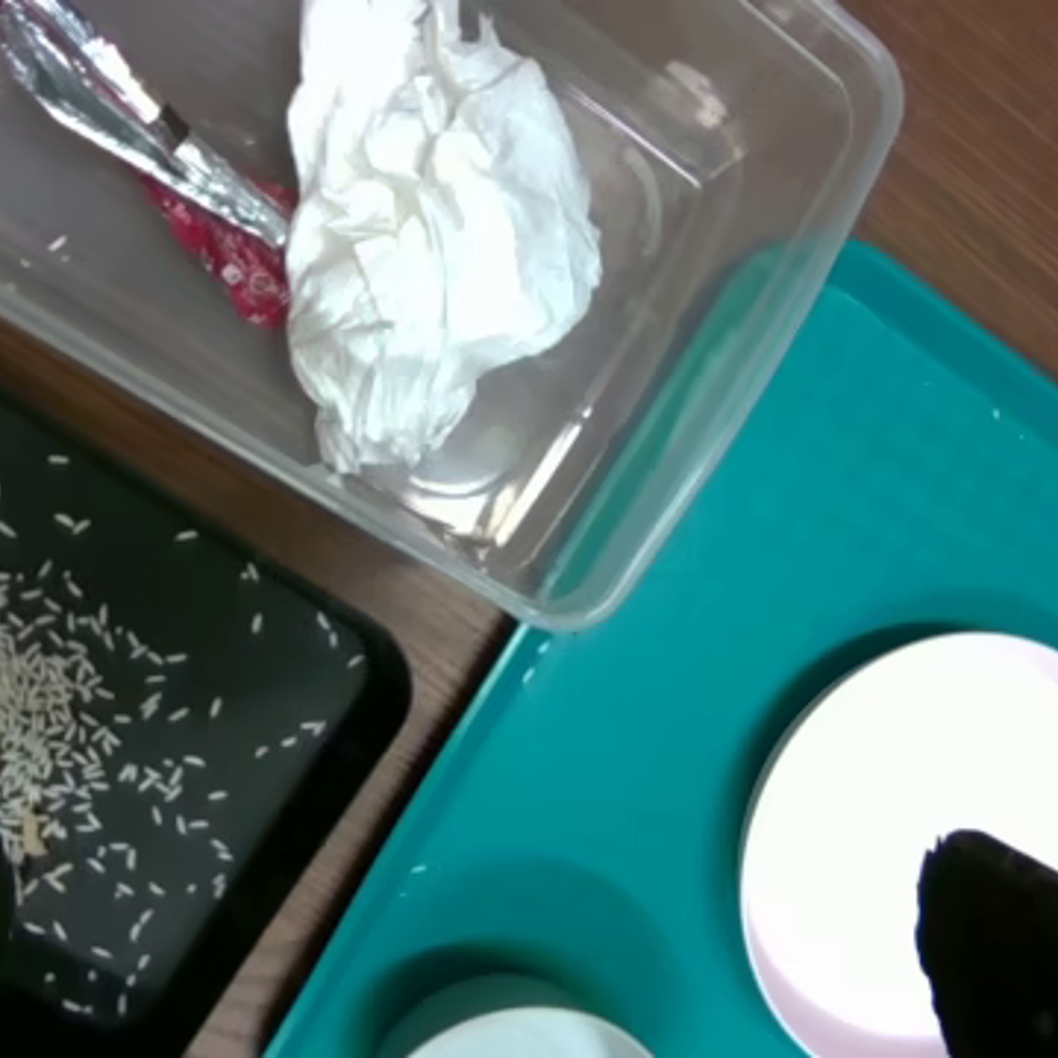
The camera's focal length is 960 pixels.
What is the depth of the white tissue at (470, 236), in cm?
31.4
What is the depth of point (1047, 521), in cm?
39.6
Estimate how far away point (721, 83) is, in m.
0.312
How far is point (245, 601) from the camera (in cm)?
33.5
